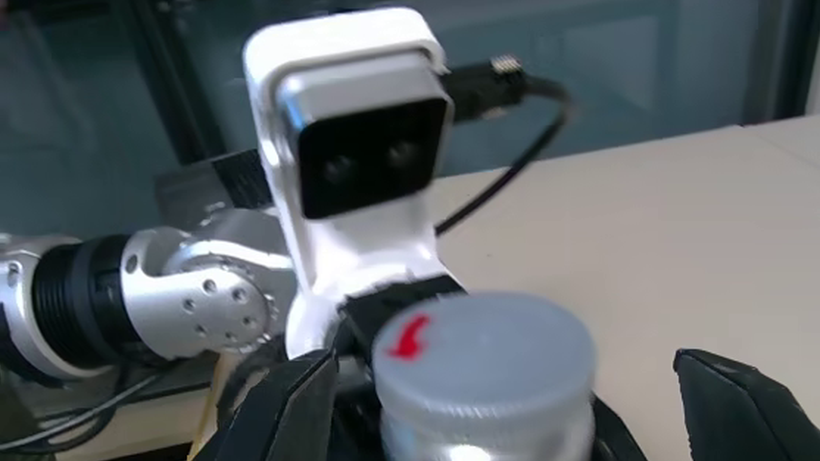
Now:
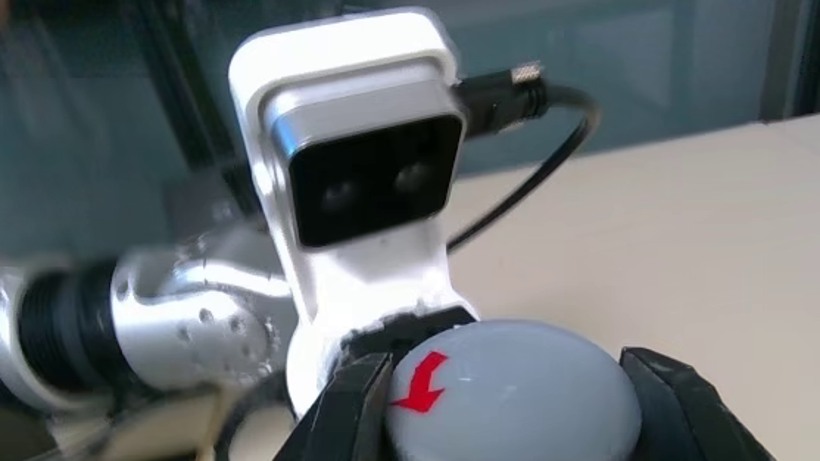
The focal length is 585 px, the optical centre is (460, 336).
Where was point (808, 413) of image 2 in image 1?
hidden
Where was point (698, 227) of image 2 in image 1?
[679, 224]
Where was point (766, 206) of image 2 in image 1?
[744, 205]
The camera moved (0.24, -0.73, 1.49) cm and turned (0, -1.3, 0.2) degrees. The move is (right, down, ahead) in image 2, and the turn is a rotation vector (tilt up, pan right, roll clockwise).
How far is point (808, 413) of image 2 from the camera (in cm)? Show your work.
Match in image 1: hidden, so can't triangulate
Depth by eye ~ 30.6 cm
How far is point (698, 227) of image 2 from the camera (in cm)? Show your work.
Match in image 1: (679, 224)
Lens distortion: small
Corrected for the turn = (679, 224) rotated by (0, 1.3, -0.2) degrees = (694, 222)
Shift in y = 222 - 227 = -5 px, too small to triangulate
Depth by eye ~ 49.9 cm
